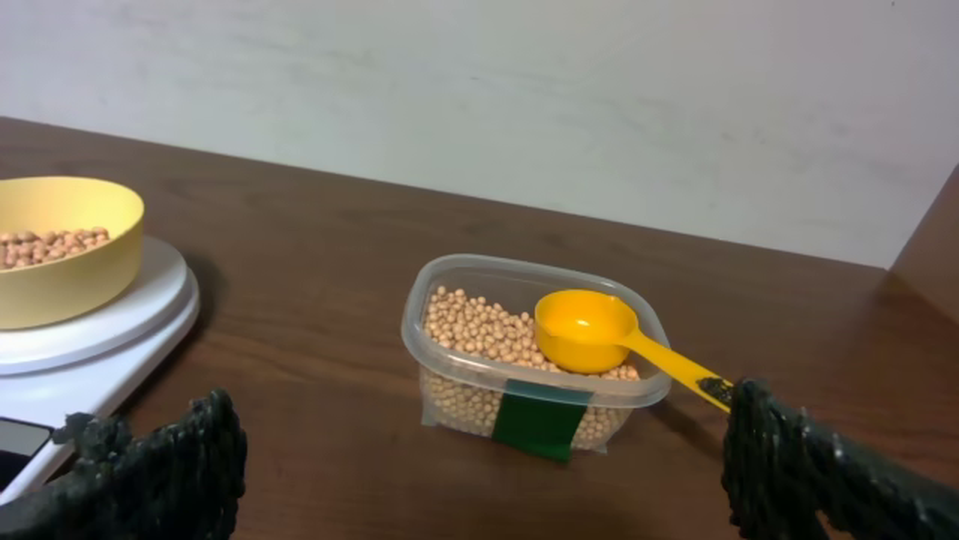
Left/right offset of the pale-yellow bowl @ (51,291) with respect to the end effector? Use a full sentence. The sideways correction needed to align the end effector with the pale-yellow bowl is 0.221 m left.
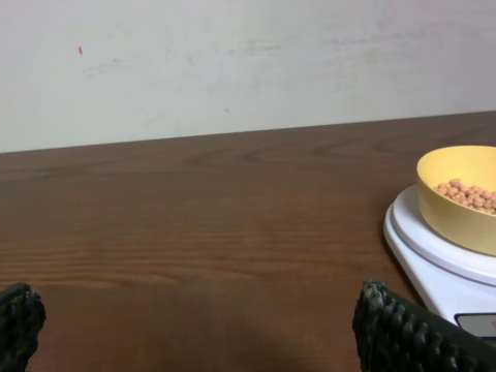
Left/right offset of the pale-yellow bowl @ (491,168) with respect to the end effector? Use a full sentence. The sideways correction needed to align the end effector with the pale-yellow bowl is 0.274 m right.
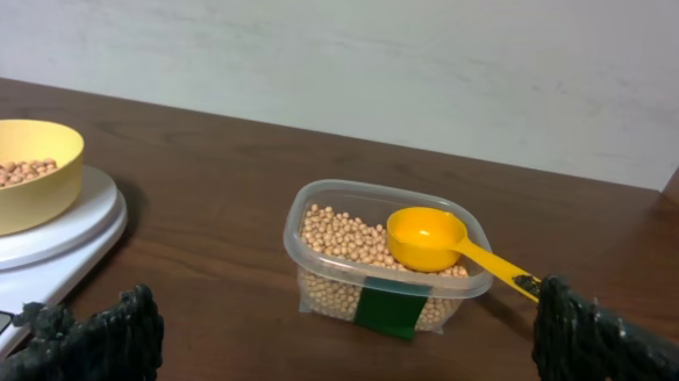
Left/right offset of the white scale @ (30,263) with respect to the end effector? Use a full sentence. The sideways correction needed to align the end effector with the white scale is 0.228 m left.
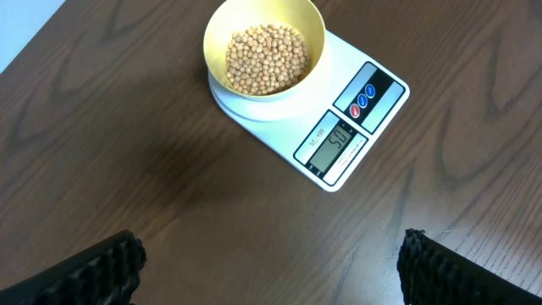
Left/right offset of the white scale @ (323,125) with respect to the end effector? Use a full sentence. The sideways correction needed to align the end effector with the white scale is 0.056 m right.
